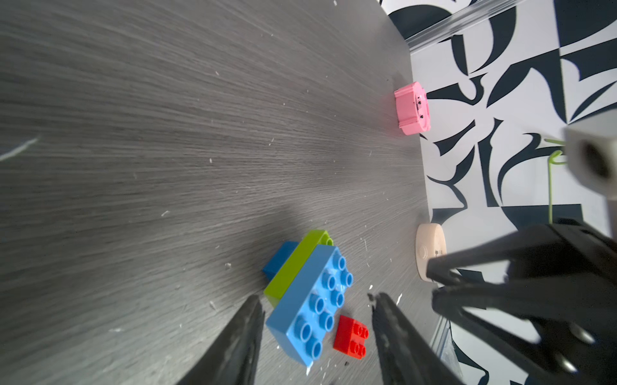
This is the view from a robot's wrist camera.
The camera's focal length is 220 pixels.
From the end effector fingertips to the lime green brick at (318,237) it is 7 cm.
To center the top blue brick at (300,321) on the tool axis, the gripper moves 1 cm left and 2 cm down.
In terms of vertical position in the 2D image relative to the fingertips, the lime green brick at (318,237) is further up.
